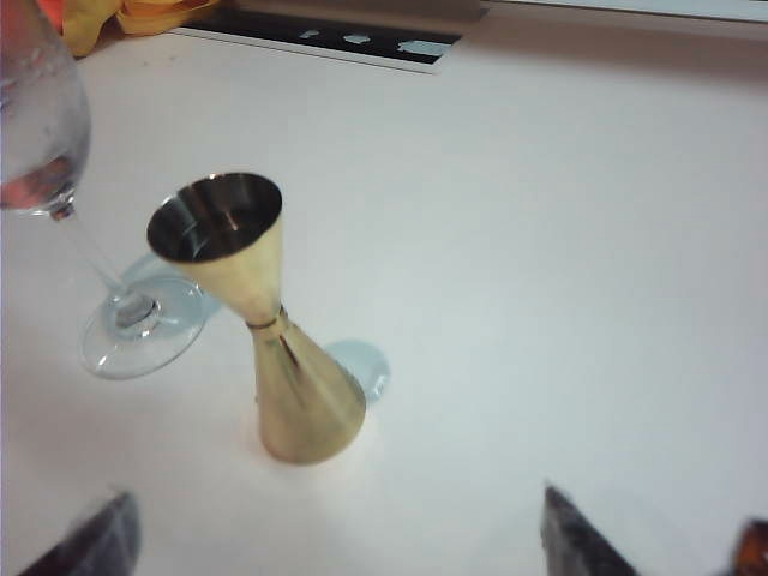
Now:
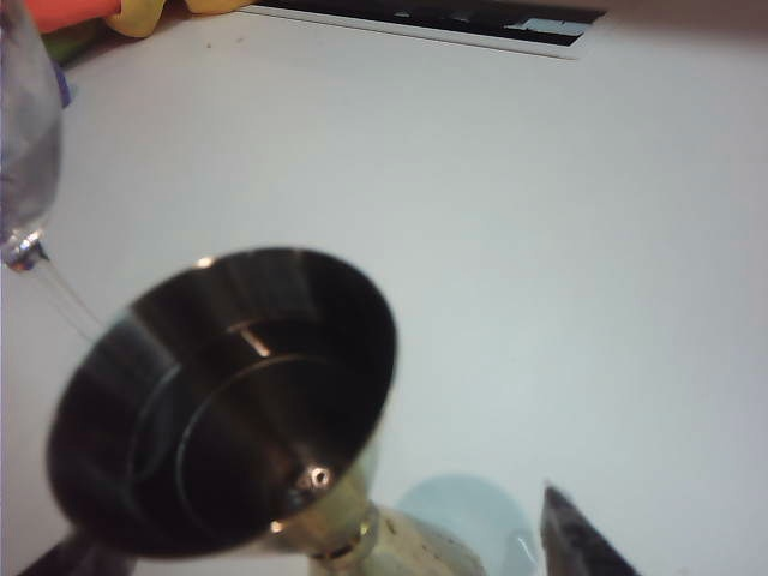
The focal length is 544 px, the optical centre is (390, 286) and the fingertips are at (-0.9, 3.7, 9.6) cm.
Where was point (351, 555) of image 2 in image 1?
[272, 331]
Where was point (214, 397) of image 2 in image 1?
[210, 238]
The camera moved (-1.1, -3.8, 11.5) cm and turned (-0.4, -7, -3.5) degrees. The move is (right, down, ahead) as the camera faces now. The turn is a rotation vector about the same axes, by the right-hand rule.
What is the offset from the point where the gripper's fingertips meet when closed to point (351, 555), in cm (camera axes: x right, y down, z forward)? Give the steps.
In image 1: (272, 331)
Lens distortion: small
Corrected for the turn = (272, 331) rotated by (0.4, 7, 3.5) degrees = (338, 321)
Disparity in y = 321 - 555 = -234 px
Pixels from centre = 321 - 286 = 35 px
Depth = (focal length · move down - pixels from centre · move ahead) / disparity = (544 · (-3.8) - 35 · 11.5) / (-234) = (-2067.2 - 402.5) / (-234) = -2469.7 / (-234) = 10.6 cm
Right of the camera = (x - centre x) · depth / focal length = (351 - 390) · 10.6 / 544 = -0.8 cm
Down from the camera = (y - centre y) · depth / focal length = (555 - 286) · 10.6 / 544 = 5.2 cm
Offset = (right, down, depth) - fingertips = (-0.8, 5.2, 10.6) - (-0.9, 3.7, 9.6) = (0.1, 1.5, 1.0) cm
Between the fingers? maybe
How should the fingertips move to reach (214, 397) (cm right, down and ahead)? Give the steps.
In image 1: (210, 238)
Lens distortion: small
Corrected for the turn = (210, 238) rotated by (0.4, 7, 3.5) degrees = (284, 227)
Disparity in y = 227 - 397 = -170 px
Pixels from centre = 227 - 286 = -59 px
Depth = (focal length · move down - pixels from centre · move ahead) / disparity = (544 · (-3.8) - (-59) · 11.5) / (-170) = (-2067.2 - (-678.5)) / (-170) = -1388.7 / (-170) = 8.2 cm
Right of the camera = (x - centre x) · depth / focal length = (214 - 390) · 8.2 / 544 = -2.7 cm
Down from the camera = (y - centre y) · depth / focal length = (397 - 286) · 8.2 / 544 = 1.7 cm
Offset = (right, down, depth) - fingertips = (-2.7, 1.7, 8.2) - (-0.9, 3.7, 9.6) = (-1.8, -2.0, -1.4) cm
Between the fingers? no
